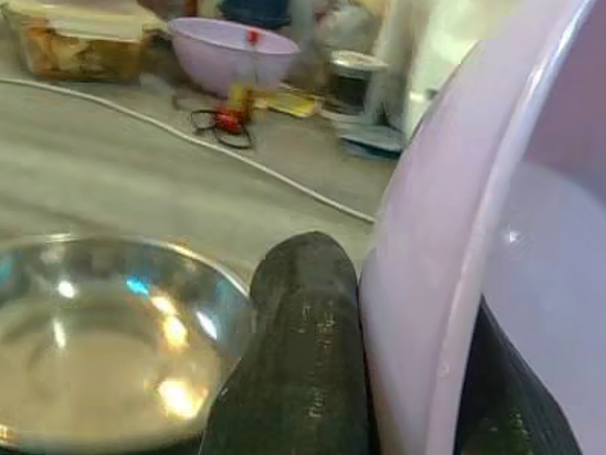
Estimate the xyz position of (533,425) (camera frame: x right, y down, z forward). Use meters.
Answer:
(0.022, 0.019, 0.058)

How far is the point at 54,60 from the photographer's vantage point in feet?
2.120

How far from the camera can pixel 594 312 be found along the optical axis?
13.1 cm

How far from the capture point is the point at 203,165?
55.2cm

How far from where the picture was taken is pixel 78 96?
637 millimetres

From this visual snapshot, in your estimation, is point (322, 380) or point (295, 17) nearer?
point (322, 380)

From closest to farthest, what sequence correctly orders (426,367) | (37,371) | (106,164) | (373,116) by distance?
(426,367)
(37,371)
(106,164)
(373,116)

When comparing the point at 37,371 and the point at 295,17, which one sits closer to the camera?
the point at 37,371

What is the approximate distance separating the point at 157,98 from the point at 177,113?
0.159ft

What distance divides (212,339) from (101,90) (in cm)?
46.0

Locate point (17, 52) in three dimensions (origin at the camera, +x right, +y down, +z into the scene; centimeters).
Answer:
(-33.4, -20.5, 72.9)

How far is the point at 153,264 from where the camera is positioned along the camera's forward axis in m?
0.320

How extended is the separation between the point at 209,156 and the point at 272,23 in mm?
310

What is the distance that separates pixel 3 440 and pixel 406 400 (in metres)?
0.197

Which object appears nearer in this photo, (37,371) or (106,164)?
(37,371)

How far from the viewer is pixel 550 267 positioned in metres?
0.124

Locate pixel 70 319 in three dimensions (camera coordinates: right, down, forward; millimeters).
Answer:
(-112, 44, 300)

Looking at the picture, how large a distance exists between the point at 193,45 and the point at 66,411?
513mm

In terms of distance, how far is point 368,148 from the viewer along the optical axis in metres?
0.700

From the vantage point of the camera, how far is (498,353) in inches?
2.40

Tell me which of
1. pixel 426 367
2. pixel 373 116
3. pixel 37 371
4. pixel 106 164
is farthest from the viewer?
pixel 373 116

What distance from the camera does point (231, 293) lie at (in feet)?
1.015

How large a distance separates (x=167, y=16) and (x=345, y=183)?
388mm
